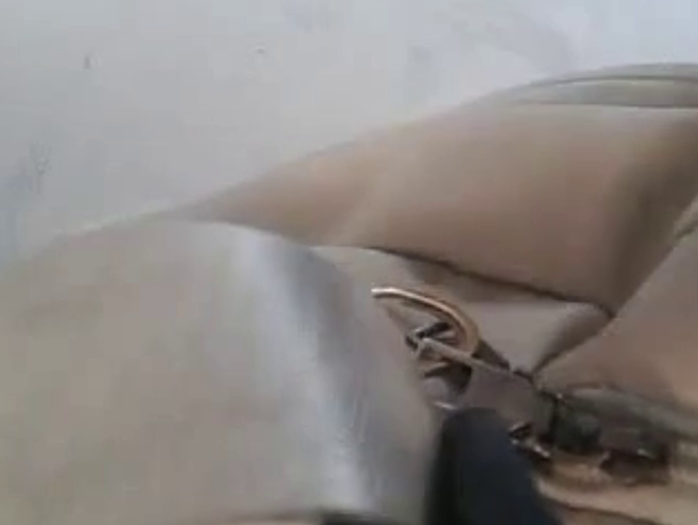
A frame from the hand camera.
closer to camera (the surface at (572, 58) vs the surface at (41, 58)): the surface at (41, 58)
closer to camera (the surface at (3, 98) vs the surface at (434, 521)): the surface at (434, 521)
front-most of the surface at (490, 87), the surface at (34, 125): the surface at (34, 125)
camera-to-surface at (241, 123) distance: 0.413 m
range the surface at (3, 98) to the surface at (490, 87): 0.196 m
